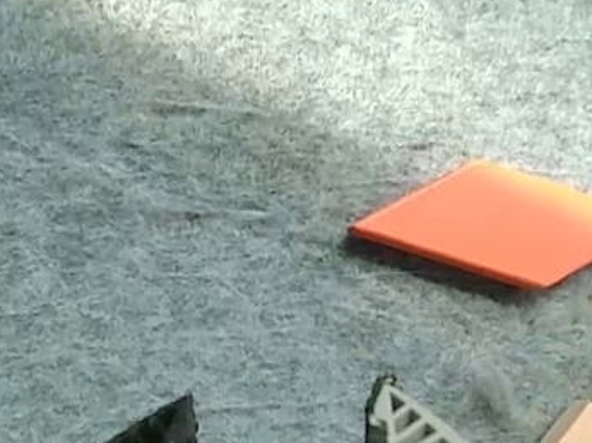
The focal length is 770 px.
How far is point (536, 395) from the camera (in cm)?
19.1
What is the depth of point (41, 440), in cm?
18.1
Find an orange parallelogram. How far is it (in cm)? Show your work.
Pixel: (503, 221)
Edges: (488, 277), (520, 172)
Span in the image = sqrt((520 - 488)^2 + (277 - 172)^2) = 110 px
True span ≈ 2.6 cm
Distance from the camera = focal length * true span / span in the image = 770 * 2.6 / 110 = 18.2 cm
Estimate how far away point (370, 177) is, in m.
0.190
